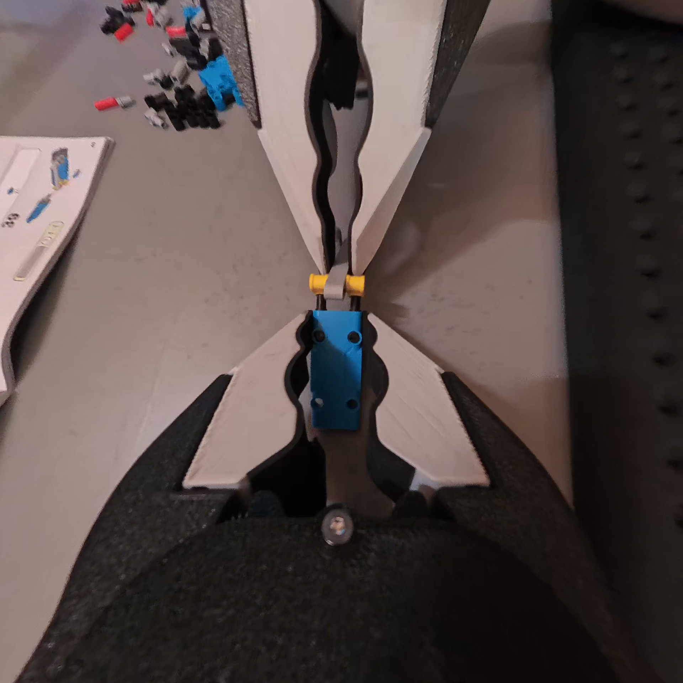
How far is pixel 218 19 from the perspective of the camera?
3.78 inches

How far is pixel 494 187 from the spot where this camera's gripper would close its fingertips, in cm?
13.2

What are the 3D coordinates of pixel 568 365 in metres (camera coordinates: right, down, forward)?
(0.117, 0.013, 0.147)

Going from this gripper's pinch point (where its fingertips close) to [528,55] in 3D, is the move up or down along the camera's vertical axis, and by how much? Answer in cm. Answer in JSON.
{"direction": "up", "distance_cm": 19.9}

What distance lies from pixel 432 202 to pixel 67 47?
0.343m

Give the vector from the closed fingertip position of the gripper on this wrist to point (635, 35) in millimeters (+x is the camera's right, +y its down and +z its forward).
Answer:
(188, -181, 31)

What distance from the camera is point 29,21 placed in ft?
0.853

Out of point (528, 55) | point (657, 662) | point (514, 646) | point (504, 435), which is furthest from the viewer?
point (528, 55)

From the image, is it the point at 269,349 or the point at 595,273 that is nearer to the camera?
the point at 269,349

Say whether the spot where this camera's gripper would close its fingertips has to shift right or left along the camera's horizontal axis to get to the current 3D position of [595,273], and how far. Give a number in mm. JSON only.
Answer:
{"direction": "right", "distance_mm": 130}

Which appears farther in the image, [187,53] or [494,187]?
[187,53]

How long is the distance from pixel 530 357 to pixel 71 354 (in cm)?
25.7

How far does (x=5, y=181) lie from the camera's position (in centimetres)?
20.4

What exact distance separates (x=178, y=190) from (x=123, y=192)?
40mm

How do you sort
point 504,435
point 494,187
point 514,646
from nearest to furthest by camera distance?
1. point 514,646
2. point 504,435
3. point 494,187

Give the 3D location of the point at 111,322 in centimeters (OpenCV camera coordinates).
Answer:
(-13.7, -1.1, 17.1)

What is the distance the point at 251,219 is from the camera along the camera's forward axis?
0.613 feet

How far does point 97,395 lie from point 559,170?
1.002ft

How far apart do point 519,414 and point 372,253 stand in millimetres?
108

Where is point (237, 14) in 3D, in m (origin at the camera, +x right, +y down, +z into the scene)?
(-0.034, -0.108, 0.094)

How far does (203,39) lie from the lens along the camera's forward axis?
0.770ft

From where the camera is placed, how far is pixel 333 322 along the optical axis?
5.18 inches

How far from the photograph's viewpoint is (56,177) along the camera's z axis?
203mm

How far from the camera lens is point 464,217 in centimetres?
17.8

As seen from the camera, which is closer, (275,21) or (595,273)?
(275,21)

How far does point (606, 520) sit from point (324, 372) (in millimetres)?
133

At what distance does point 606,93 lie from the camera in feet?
0.566
